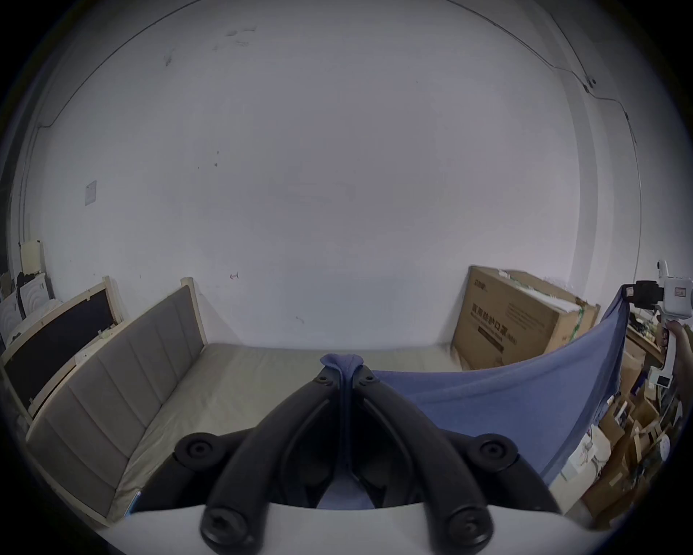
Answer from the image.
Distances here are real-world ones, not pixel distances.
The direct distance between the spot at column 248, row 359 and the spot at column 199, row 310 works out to thirty-nine centimetres.
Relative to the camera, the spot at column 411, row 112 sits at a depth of seventy-seven centimetres.
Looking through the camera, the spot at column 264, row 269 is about ninety-three centimetres away.
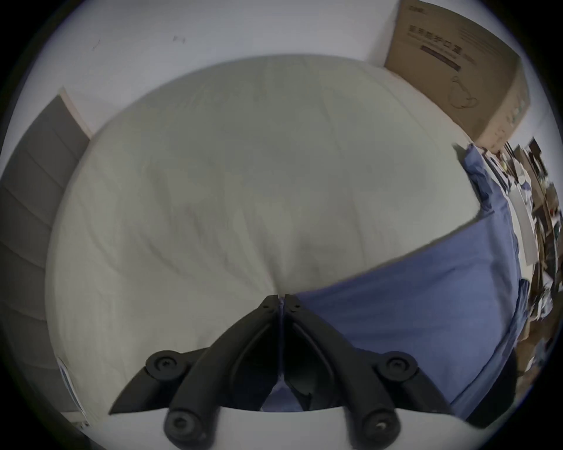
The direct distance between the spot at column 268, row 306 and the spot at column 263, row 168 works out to thirteen centimetres.
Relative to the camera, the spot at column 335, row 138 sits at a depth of eighteen centimetres.
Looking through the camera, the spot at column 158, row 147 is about nineteen centimetres away.
